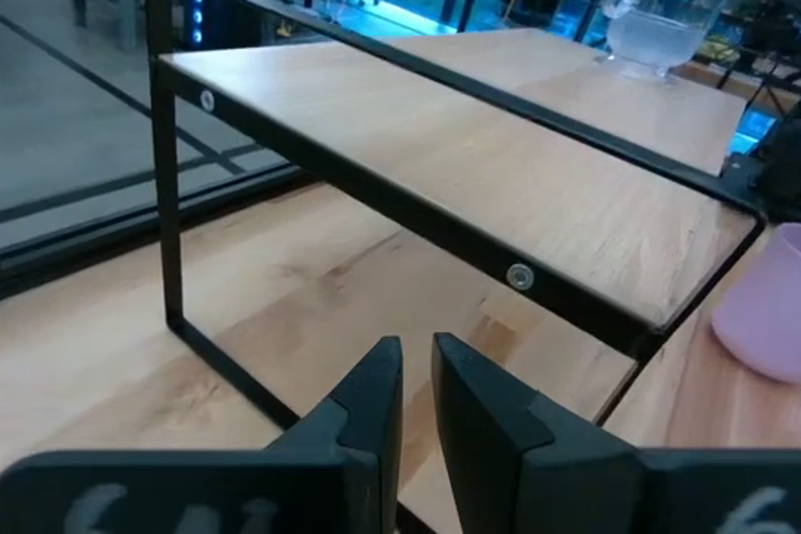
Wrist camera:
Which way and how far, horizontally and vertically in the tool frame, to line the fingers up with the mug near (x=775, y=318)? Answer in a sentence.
The alignment correction needed for the mug near (x=775, y=318) in the end effector's frame is 10.8 in right and 3.5 in down.
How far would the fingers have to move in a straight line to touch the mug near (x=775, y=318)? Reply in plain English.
Straight-line range from the fingertips to the mug near (x=775, y=318): 13.9 in.
